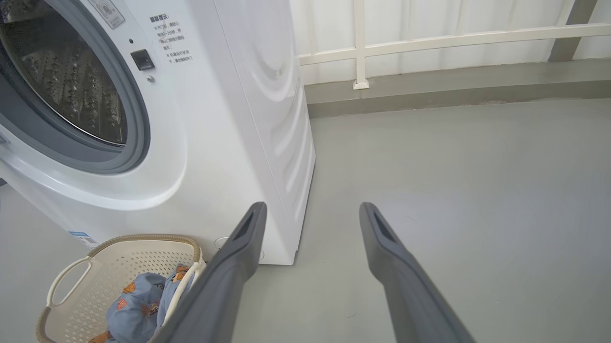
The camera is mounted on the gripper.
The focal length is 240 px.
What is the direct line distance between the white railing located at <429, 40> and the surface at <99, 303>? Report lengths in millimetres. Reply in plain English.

Straight-line distance, the white railing located at <429, 40> to the surface at <99, 303>: 1332 mm.

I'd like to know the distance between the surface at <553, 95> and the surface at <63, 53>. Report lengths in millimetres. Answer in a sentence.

A straight line from the surface at <553, 95> to the surface at <63, 53> would be 1543 mm long.

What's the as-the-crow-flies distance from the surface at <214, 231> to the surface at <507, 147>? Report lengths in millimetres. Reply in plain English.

Straight-line distance, the surface at <214, 231> to the surface at <507, 147>: 857 mm.

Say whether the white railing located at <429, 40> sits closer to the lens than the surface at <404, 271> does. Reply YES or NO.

NO.

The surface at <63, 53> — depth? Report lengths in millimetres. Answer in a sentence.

From where the picture was taken, the surface at <63, 53> is about 489 mm away.

